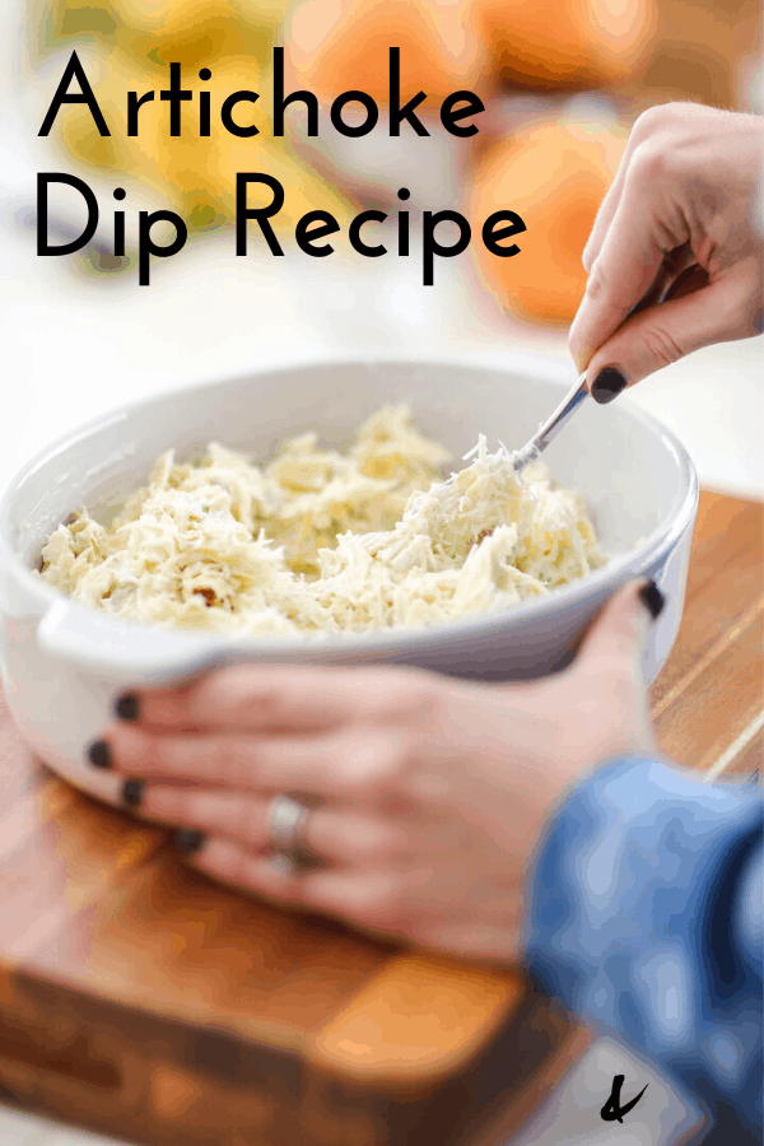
Judging from the image, the blurred orange fruit at (546, 212) is about 101 mm long.
From the image, the width of the metal spoon at (578, 394) is estimated at 26 mm.
The camera is separated from the metal spoon at (578, 394) by 548 mm.
The camera's distance to the blurred orange fruit at (546, 212) comes out to 840 mm.
